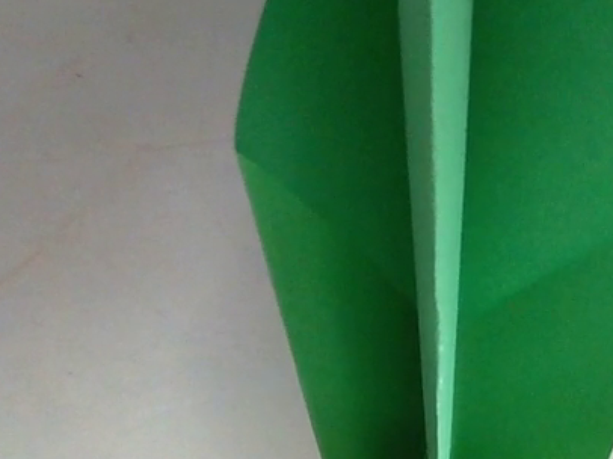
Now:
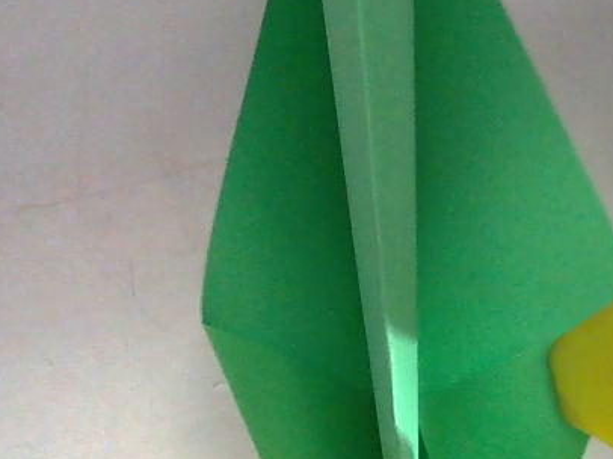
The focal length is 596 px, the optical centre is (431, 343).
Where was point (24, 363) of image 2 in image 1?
[133, 308]
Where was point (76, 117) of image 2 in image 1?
[203, 55]
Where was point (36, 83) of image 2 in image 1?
[166, 17]
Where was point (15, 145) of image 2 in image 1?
[140, 82]
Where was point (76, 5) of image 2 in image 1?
out of view
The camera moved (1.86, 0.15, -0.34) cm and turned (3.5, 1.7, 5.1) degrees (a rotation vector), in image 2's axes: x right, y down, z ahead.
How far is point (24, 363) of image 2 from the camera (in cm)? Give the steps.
Match in image 1: (133, 308)
Lens distortion: small
Corrected for the turn = (133, 308) rotated by (-3.5, -1.7, -5.1) degrees = (110, 372)
Disparity in x = 110 - 24 = 86 px
Pixels from centre = 110 - 431 = -321 px
Depth = (focal length * move right - pixels from centre * move ahead) / disparity = (596 * 1.86 - (-321) * (-0.34)) / 86 = (1108.56 - 109.14) / 86 = 999.42 / 86 = 11.6 cm
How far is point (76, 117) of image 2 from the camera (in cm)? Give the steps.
Match in image 1: (203, 55)
Lens distortion: small
Corrected for the turn = (203, 55) rotated by (-3.5, -1.7, -5.1) degrees = (166, 117)
Disparity in x = 166 - 76 = 90 px
Pixels from centre = 166 - 431 = -265 px
Depth = (focal length * move right - pixels from centre * move ahead) / disparity = (596 * 1.86 - (-265) * (-0.34)) / 90 = (1108.56 - 90.1) / 90 = 1018.46 / 90 = 11.3 cm
